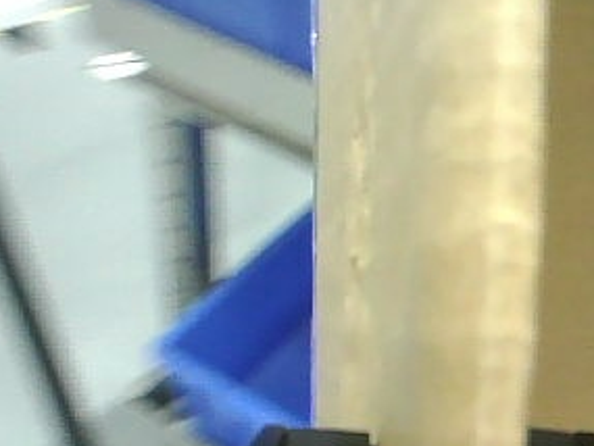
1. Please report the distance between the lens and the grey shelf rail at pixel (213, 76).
0.936 m
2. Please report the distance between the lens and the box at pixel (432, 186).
0.082 m
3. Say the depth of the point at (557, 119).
0.322 m
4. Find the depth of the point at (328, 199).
0.197 m
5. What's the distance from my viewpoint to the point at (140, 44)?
0.986 m
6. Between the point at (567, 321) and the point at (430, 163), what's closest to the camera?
the point at (430, 163)
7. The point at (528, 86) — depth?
0.077 m
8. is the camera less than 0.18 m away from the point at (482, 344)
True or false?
true
